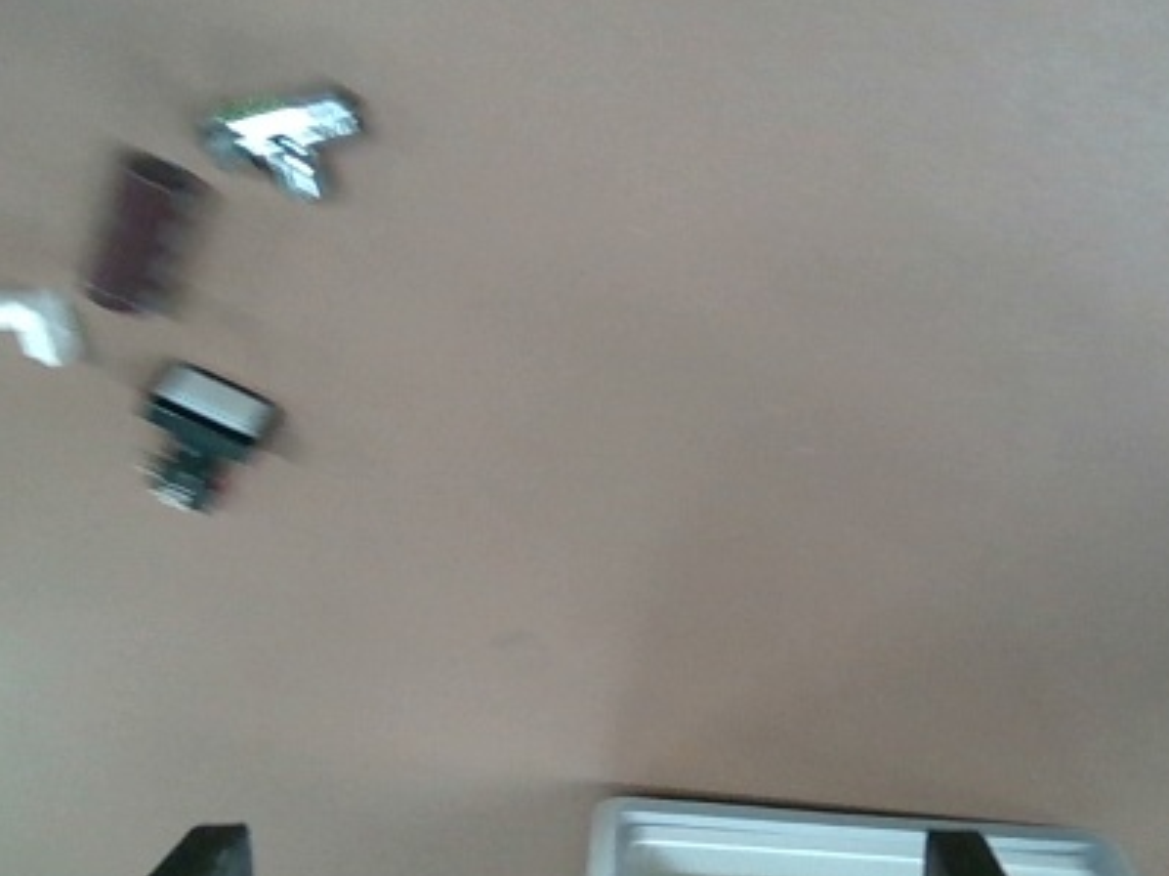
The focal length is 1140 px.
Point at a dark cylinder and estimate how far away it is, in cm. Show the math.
Position in the image: (147, 232)
Edges: (121, 311), (168, 163)
Size in the image = sqrt((168 - 121)**2 + (311 - 163)**2) = 155 px
True size ~ 6.4 cm
Distance = focal length * true size / size in the image = 1140 * 6.4 / 155 = 47.1 cm
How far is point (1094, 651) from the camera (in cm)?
58.3
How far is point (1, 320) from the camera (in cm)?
47.5
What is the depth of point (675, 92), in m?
0.459
